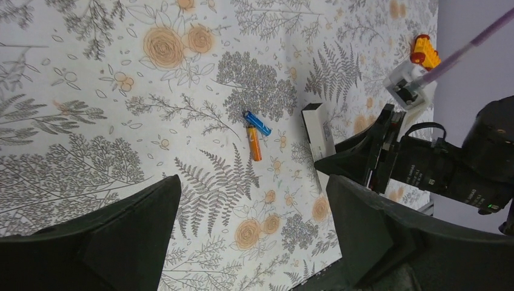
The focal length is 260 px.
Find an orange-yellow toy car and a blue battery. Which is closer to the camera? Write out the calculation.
Orange-yellow toy car: at (423, 54), depth: about 57.8 cm
Blue battery: at (250, 117), depth: about 31.5 cm
Compare the depths: 31.5 < 57.8
Closer: blue battery
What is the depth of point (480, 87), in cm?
64.4
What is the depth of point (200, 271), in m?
0.298
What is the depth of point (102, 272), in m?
0.074
